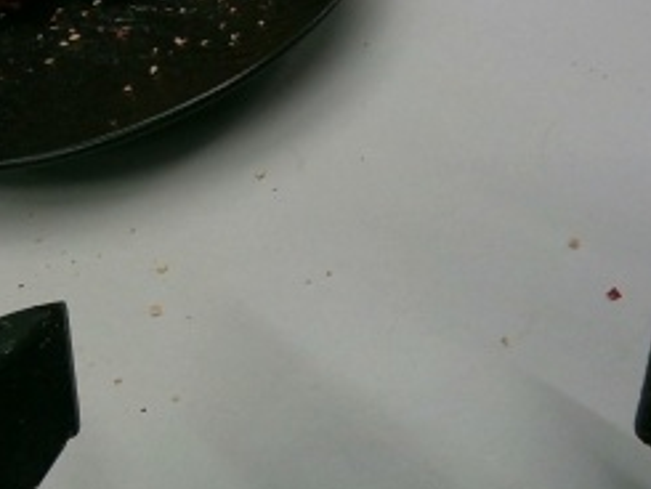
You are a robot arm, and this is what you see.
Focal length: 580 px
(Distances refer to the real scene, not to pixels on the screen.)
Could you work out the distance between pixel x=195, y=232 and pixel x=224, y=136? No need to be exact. 4 cm
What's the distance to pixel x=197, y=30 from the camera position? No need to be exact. 20 cm
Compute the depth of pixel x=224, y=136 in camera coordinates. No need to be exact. 18 cm
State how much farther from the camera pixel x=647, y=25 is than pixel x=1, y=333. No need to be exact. 11 cm
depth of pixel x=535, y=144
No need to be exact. 16 cm
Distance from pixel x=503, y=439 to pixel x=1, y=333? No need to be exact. 9 cm
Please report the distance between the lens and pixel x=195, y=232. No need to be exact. 16 cm
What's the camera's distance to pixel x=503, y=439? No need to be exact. 11 cm
